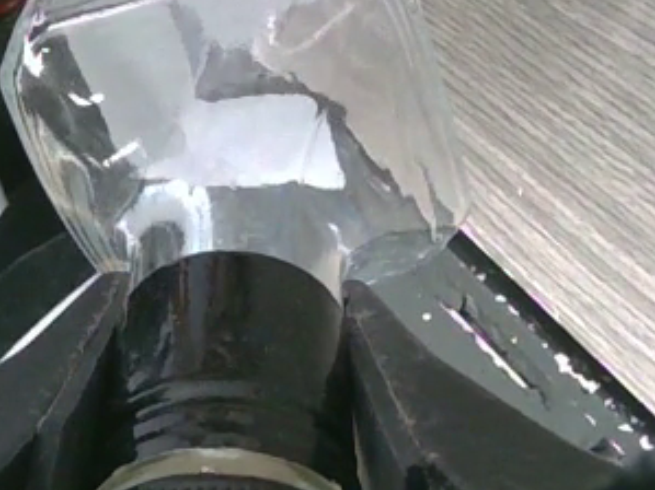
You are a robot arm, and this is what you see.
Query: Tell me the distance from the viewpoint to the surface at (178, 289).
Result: ~11.4 centimeters.
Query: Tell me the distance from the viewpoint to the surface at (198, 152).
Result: ~12.8 centimeters.
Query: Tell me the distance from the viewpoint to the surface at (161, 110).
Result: ~12.8 centimeters.
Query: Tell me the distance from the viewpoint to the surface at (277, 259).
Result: ~11.9 centimeters.
